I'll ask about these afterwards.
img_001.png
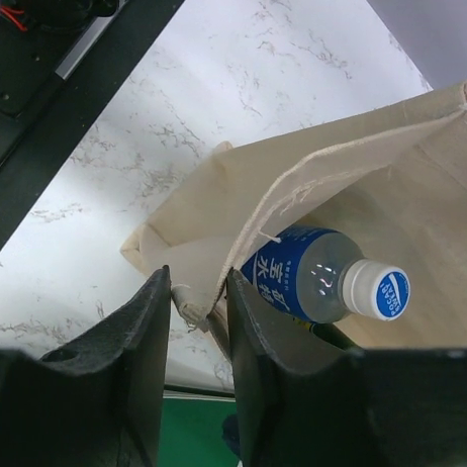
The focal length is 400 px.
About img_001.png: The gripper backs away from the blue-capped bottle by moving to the left.
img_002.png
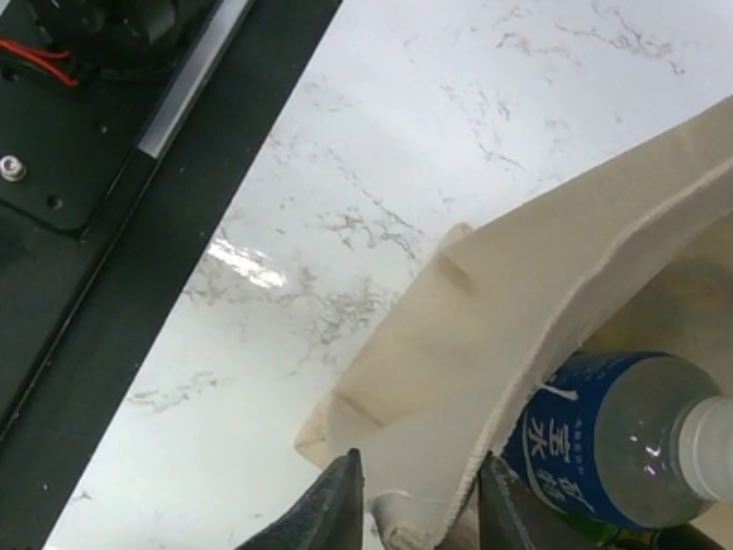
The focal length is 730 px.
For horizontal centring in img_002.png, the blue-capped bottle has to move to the left.
